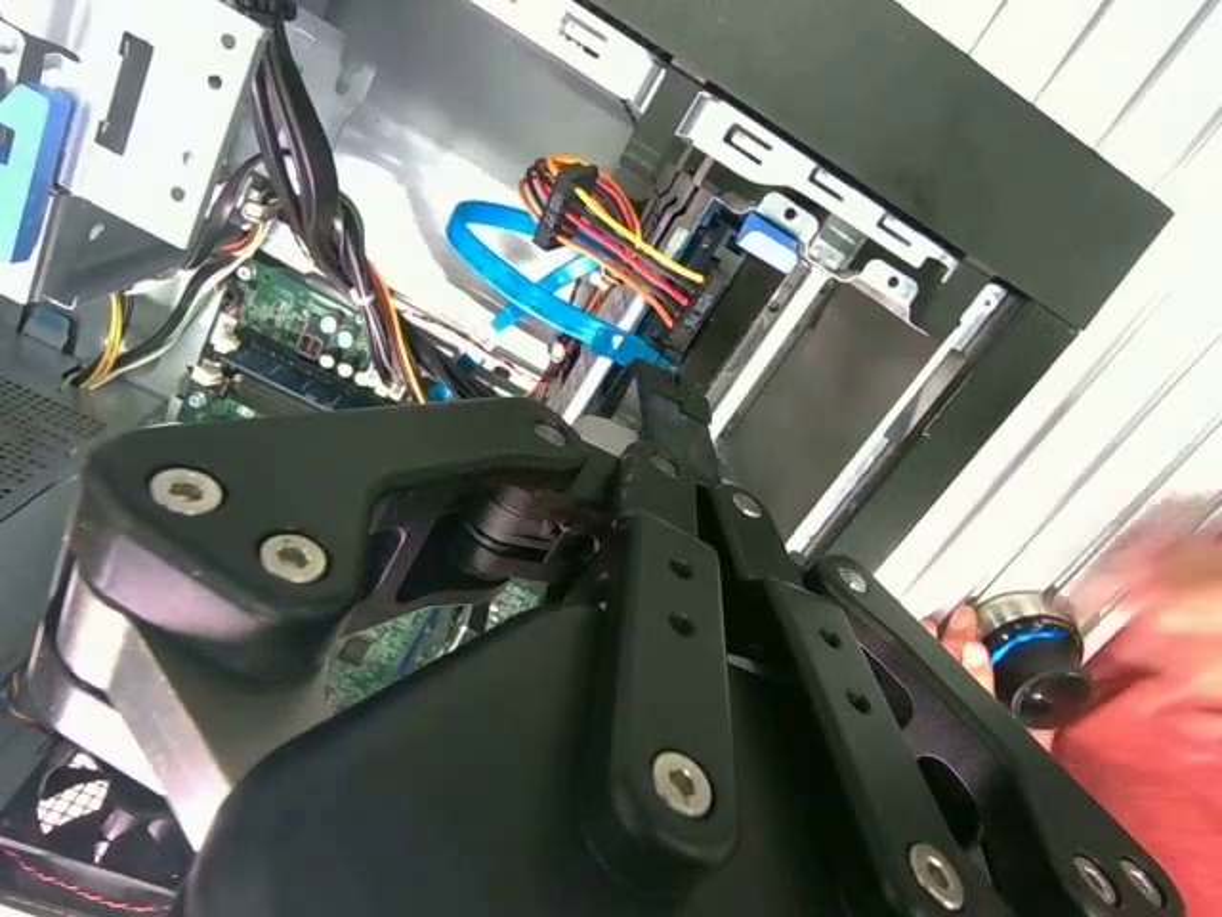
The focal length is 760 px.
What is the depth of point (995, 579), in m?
0.448
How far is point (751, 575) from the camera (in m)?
0.107
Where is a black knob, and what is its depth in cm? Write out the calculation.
Pixel: (1035, 648)
Edge pixels: (1019, 590), (1054, 727)
Size in pixels = √((1054 - 1019)² + (727 - 590)²) = 141 px
True size ≈ 7.8 cm
Depth = focal length · true size / size in pixels = 760 · 7.8 / 141 = 42.0 cm
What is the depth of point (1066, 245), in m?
0.193
